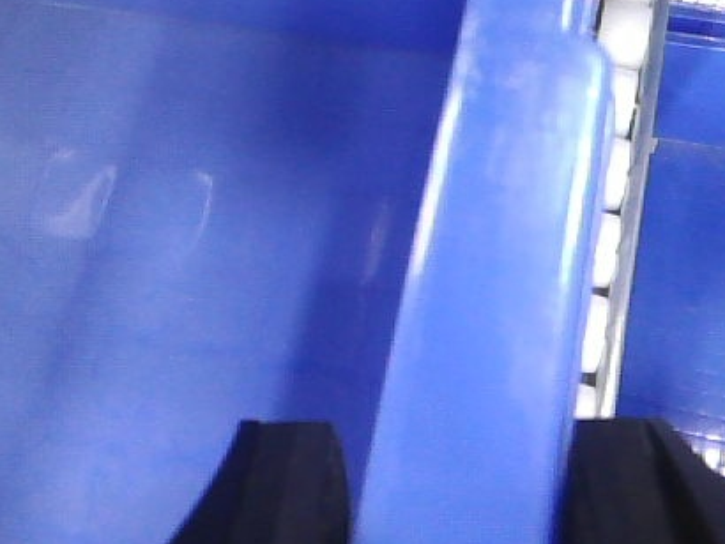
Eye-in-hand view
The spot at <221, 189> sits 304 millimeters from the camera.
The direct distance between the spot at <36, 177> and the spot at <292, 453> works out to 243 millimeters.
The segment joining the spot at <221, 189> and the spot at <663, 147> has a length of 749 millimeters.
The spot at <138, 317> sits 291 millimeters from the camera.
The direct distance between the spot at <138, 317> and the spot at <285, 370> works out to 52 millimeters.
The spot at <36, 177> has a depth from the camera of 316 millimeters.
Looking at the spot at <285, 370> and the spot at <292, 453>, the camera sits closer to the spot at <292, 453>.
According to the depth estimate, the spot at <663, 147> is 938 millimeters from the camera.
